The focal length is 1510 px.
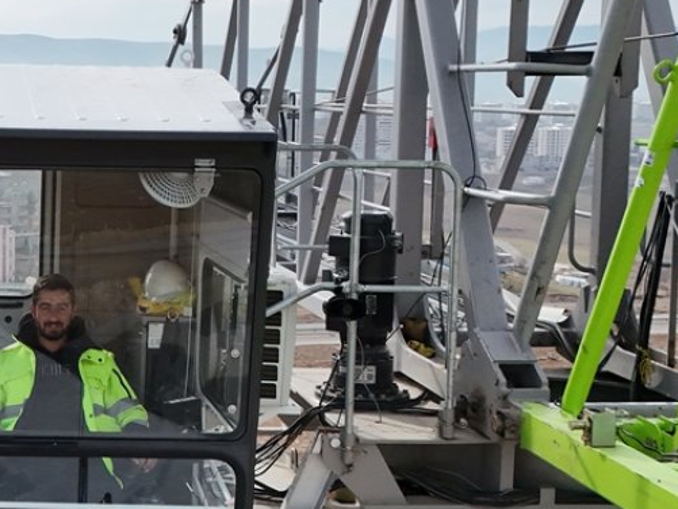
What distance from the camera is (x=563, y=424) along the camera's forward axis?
25.8ft

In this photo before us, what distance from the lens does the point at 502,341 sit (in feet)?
28.5

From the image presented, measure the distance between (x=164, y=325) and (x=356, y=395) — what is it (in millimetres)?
2641

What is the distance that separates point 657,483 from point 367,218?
293 centimetres

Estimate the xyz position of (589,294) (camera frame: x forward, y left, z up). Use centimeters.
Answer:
(1043, -168, -27)

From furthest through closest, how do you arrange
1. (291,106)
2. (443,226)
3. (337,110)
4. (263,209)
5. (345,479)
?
1. (291,106)
2. (337,110)
3. (443,226)
4. (345,479)
5. (263,209)

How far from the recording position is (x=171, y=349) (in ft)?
23.0

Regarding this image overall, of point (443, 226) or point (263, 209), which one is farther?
point (443, 226)

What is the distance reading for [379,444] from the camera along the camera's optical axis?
8.79m

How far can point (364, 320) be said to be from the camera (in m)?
9.29

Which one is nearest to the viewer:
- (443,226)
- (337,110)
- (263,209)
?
(263,209)

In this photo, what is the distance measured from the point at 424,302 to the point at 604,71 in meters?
2.44

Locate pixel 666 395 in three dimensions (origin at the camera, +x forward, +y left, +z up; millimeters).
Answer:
(9777, -2052, -892)

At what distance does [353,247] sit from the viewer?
26.8 ft

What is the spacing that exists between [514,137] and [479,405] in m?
3.59

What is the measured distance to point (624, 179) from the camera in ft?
31.7

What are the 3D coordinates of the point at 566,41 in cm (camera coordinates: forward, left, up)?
(1177, -172, 163)

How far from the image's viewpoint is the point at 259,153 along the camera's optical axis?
6742 millimetres

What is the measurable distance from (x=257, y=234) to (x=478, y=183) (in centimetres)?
245

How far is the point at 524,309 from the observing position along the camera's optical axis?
8762mm

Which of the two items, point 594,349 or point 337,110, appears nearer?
point 594,349

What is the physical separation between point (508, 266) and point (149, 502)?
6.66 metres

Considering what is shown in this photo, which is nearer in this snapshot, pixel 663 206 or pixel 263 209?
pixel 263 209
